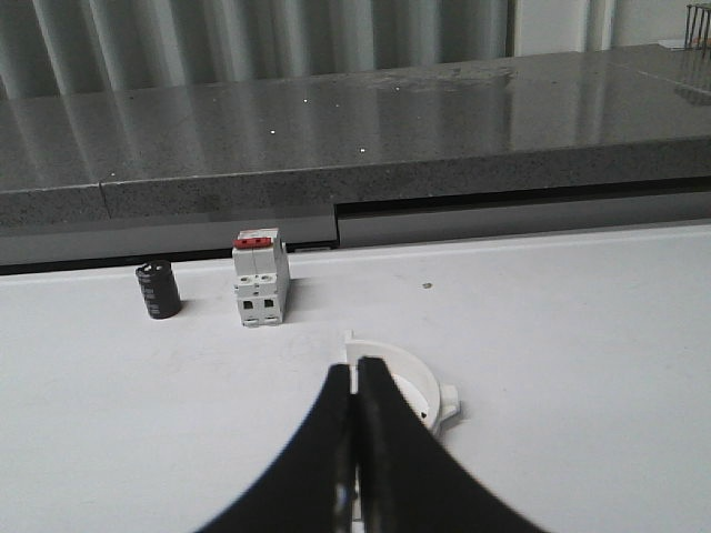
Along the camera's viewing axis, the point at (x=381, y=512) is 6.9 centimetres out.
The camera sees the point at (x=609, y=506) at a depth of 29.6 centimetres.
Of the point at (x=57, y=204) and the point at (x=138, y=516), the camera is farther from the point at (x=57, y=204).
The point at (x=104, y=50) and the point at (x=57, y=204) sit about 57.4 centimetres from each other.
